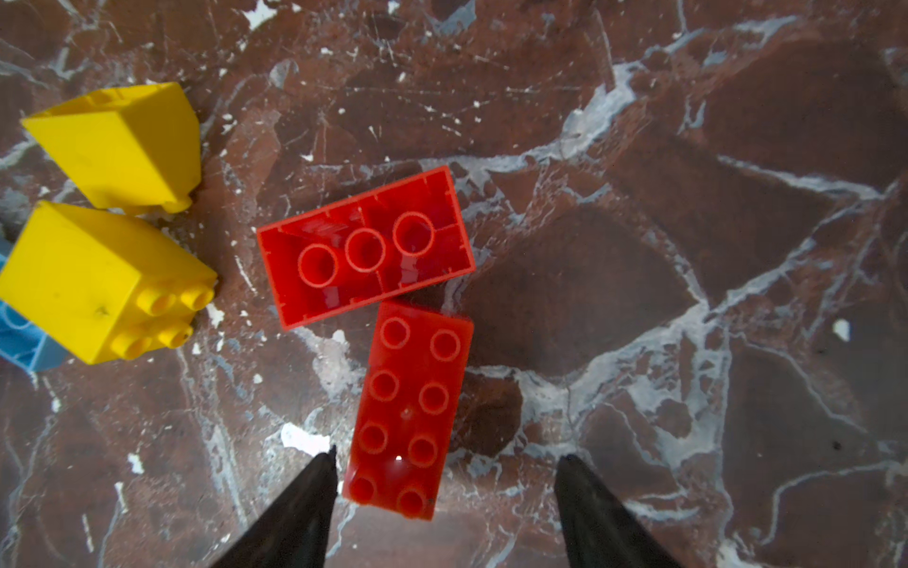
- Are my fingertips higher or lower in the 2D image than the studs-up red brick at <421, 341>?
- lower
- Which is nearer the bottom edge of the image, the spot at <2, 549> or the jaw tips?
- the spot at <2, 549>
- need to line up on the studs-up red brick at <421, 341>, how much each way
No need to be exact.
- left by 5 millimeters and up by 25 millimeters
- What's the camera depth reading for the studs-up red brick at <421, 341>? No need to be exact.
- 104 millimeters
